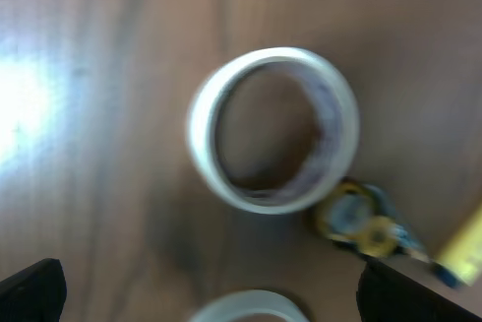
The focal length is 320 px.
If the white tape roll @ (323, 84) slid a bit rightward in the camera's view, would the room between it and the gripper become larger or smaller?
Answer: larger
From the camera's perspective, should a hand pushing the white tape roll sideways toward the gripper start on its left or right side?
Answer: right
